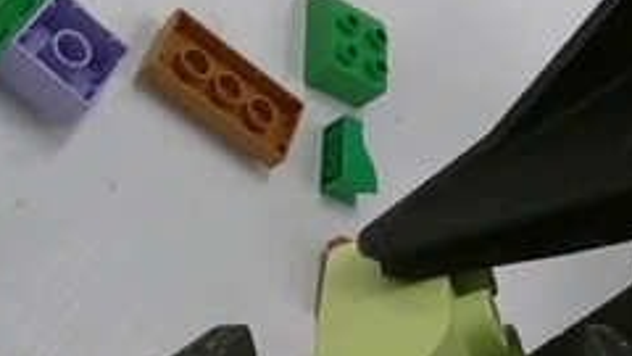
Does the orange brick at (206, 75) fall inside the right half of the frame? no
If a robot used the orange brick at (206, 75)'s position as its estimate of where the purple brick at (59, 61) is, which way would that estimate be off in the image, right or left? right
